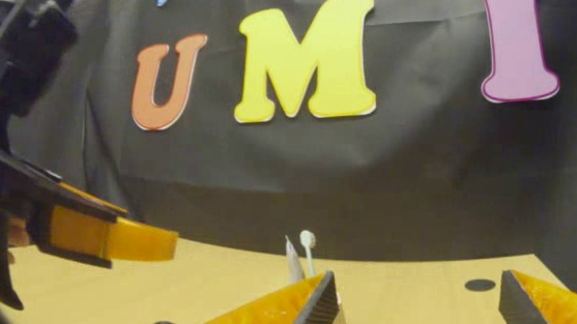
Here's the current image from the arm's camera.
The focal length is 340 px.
What is the depth value of the spot at pixel 525,234?
52 cm
Estimate how far from the lens the spot at pixel 437,164 is.
58 cm
Of the spot at pixel 377,300 and the spot at pixel 313,2, which is a longer way from the camera?
The spot at pixel 313,2
Depth reading at the spot at pixel 546,215?
49 cm
I want to know how far the spot at pixel 379,300 is from the camera.
48 cm
